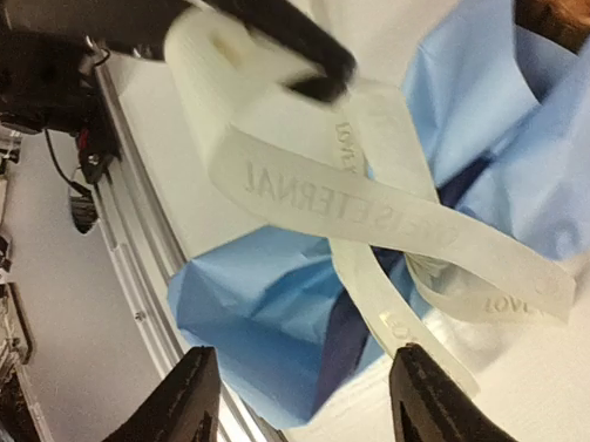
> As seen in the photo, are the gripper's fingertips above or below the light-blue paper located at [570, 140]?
below
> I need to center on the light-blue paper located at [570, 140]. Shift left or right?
right
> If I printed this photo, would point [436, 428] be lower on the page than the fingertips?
yes
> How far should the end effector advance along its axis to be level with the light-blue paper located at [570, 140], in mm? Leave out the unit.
67
